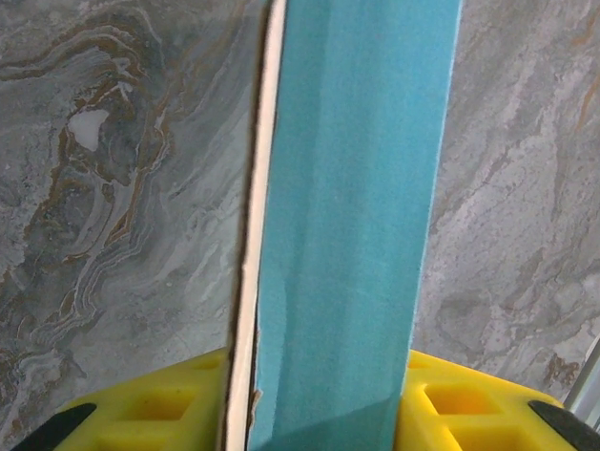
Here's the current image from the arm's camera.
Give me the range from the camera to the point at (332, 167). In mm, please. No need to be exact. around 55 mm
How far away does the point at (215, 232) sit from the point where this was shot? In mm, please. No need to be exact. around 195 mm
How far into the scene is the teal wall @ (351, 215), counting from the camera? In mm, please. No need to be exact. around 56 mm
what depth is the point at (86, 234) at
In mm, please. No need to be exact. around 197 mm
